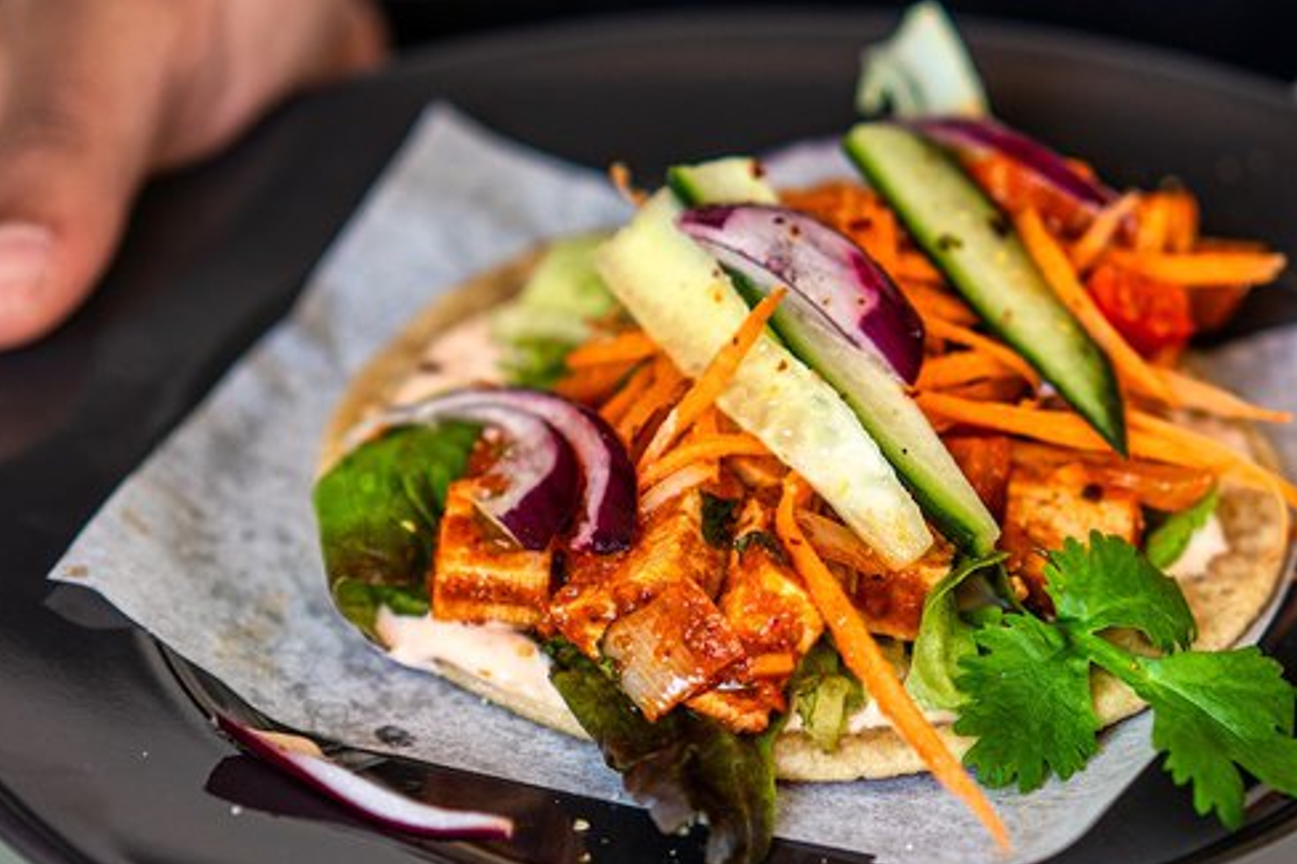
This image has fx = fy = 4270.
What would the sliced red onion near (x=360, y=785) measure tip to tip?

Roughly 39 millimeters.

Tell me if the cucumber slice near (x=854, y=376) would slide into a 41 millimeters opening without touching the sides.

yes

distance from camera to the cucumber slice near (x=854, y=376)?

The cucumber slice near (x=854, y=376) sits about 591 millimeters away.

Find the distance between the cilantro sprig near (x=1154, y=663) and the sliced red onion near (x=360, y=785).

approx 103 millimeters

